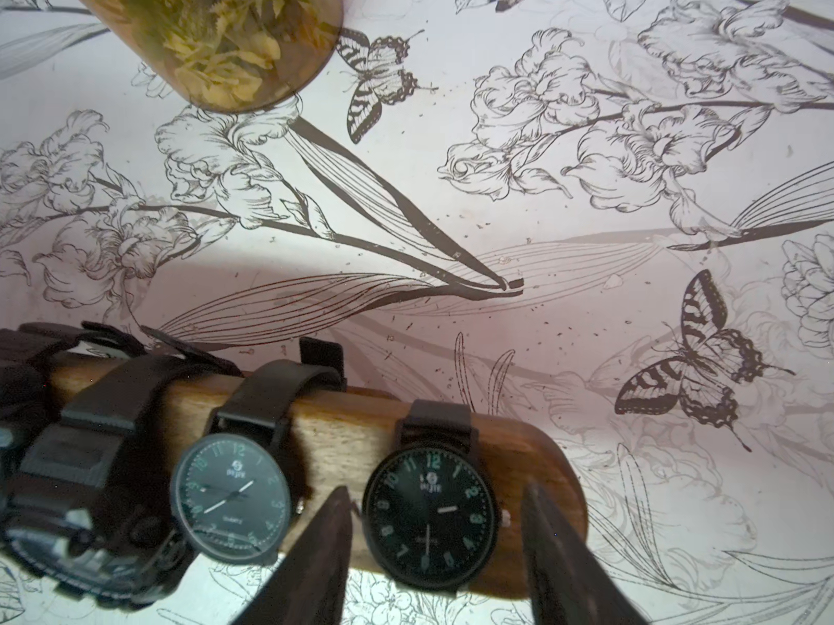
The distance separating the black watch @ (x=85, y=528) from the fingertips is ten centimetres.
